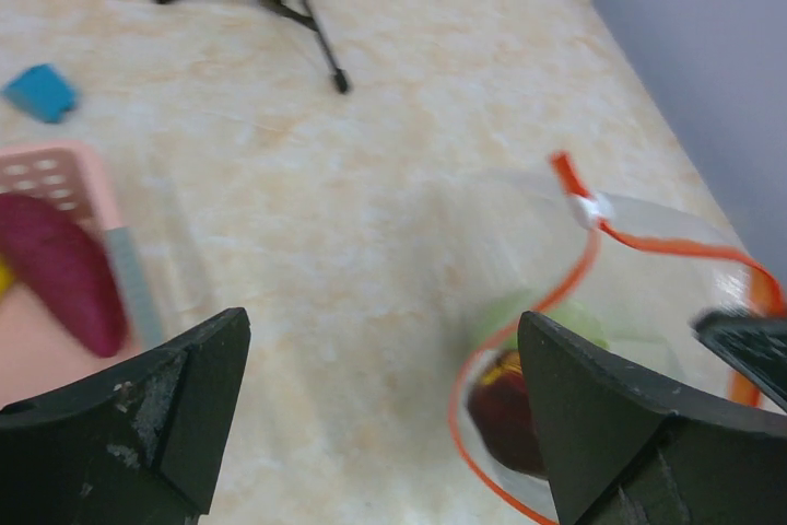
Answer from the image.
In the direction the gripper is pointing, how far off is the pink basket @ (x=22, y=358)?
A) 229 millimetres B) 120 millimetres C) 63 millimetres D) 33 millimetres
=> C
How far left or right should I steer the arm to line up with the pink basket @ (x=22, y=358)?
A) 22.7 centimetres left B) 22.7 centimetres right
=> A
